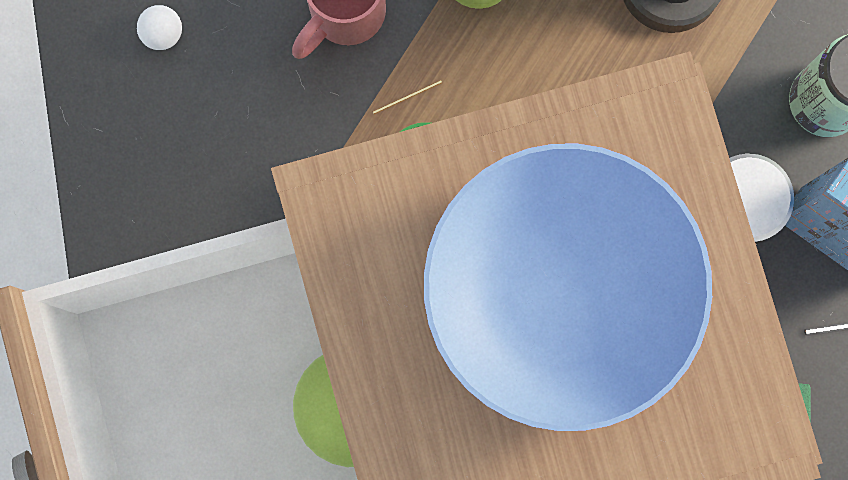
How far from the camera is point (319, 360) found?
1.076 meters

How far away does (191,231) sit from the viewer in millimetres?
1487

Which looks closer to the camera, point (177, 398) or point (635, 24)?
point (177, 398)

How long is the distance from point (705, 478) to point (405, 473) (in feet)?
0.567

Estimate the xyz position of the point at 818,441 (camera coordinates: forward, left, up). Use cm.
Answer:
(146.5, -34.7, -17.7)

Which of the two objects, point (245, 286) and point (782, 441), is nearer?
point (782, 441)

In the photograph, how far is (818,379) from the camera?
1471 mm

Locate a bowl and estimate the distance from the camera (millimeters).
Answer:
(567, 287), 967 millimeters

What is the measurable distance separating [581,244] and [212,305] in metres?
0.289

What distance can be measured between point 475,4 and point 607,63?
13.3 centimetres

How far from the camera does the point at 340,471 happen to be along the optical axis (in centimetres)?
111.9

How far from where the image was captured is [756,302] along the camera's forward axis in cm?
97.0

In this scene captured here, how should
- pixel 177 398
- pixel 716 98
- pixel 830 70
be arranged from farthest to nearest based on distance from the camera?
pixel 716 98, pixel 830 70, pixel 177 398

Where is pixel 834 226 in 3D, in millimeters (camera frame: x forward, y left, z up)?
(1380, -340, 11)

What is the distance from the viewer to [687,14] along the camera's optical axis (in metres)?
1.471

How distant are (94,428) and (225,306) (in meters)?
0.122

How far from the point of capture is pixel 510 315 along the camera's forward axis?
965 millimetres

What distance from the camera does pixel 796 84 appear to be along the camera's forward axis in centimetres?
146.8

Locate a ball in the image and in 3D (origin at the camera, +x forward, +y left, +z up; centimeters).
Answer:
[159,27], at (146.8, 23.3, 18.7)
